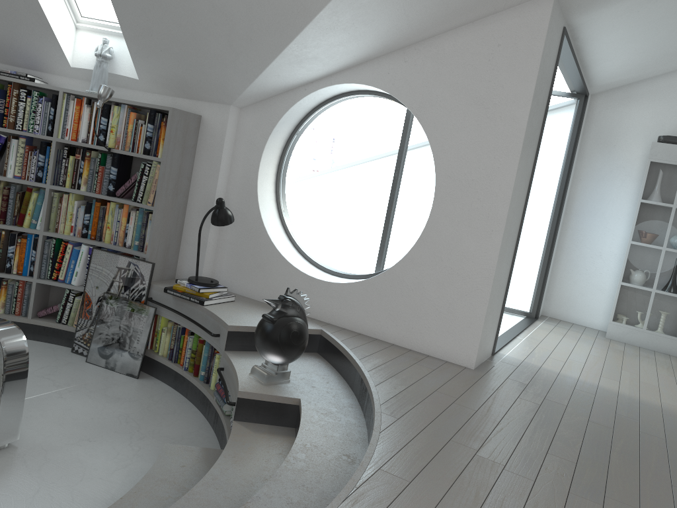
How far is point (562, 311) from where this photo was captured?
645cm

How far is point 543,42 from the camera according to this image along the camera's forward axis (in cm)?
367

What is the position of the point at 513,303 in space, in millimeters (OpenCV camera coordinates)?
(8154, 3117, 27328)

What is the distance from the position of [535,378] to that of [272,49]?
2.80m

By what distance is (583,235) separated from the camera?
20.9ft

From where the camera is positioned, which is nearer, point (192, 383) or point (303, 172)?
point (192, 383)

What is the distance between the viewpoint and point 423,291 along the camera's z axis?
13.2 ft

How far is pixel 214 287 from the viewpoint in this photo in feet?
14.3

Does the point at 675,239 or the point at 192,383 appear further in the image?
the point at 675,239

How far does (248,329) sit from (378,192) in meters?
21.0

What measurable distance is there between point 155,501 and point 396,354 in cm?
177

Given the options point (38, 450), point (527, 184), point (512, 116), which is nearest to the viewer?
point (38, 450)

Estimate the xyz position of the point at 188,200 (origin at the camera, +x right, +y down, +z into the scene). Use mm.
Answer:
(-1230, -293, 4814)

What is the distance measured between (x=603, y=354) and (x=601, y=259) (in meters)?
1.49

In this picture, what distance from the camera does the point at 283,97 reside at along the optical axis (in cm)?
455

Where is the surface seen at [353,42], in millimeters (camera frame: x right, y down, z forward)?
(98, -1273, 3853)

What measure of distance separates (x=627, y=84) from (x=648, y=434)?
4181mm

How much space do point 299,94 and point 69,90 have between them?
1.81 metres

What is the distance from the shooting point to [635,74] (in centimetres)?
582

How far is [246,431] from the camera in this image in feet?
10.3

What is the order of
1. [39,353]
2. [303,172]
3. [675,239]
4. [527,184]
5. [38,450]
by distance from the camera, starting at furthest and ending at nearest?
[303,172] → [675,239] → [39,353] → [527,184] → [38,450]

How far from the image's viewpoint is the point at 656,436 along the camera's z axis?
10.6ft
